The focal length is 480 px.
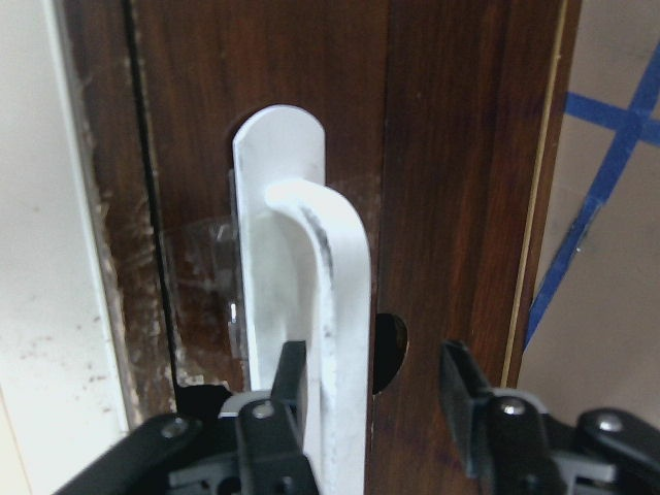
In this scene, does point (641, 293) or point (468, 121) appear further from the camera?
point (641, 293)

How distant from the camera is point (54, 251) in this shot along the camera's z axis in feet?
0.390

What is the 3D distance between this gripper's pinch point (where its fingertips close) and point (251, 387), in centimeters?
4.1

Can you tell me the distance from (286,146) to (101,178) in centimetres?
5.0

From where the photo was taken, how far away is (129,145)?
117mm

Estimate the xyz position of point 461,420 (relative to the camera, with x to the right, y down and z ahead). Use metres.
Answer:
(0.031, 0.043, 0.119)

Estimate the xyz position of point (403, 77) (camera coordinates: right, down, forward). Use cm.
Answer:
(2.2, -5.7, 16.4)

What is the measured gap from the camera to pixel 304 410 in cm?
12.3

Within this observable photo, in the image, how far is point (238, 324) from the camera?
0.493 feet

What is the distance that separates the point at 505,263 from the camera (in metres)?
0.236

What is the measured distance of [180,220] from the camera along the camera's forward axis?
0.426 feet

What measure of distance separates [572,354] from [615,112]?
0.400 ft

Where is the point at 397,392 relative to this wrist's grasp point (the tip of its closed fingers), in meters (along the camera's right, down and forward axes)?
(0.015, 0.026, 0.055)

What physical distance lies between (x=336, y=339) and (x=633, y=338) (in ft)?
0.555

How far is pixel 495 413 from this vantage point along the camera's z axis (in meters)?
0.106

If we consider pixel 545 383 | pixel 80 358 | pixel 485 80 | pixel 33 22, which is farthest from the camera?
pixel 545 383

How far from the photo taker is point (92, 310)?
12.8cm

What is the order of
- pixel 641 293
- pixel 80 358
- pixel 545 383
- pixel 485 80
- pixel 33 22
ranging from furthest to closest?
pixel 545 383 > pixel 641 293 > pixel 485 80 > pixel 80 358 > pixel 33 22

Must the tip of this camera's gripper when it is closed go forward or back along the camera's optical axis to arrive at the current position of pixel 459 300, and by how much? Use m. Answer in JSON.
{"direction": "forward", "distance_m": 0.063}

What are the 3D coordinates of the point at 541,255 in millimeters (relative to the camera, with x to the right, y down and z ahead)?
(106, 5, 251)

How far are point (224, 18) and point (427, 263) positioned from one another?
0.122 meters

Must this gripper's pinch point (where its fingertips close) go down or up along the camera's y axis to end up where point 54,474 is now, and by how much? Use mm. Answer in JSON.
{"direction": "down", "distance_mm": 26}

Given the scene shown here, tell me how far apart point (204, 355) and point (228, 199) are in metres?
0.048

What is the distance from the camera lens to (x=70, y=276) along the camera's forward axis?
0.403 feet

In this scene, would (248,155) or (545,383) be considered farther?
(545,383)

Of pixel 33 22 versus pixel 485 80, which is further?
pixel 485 80
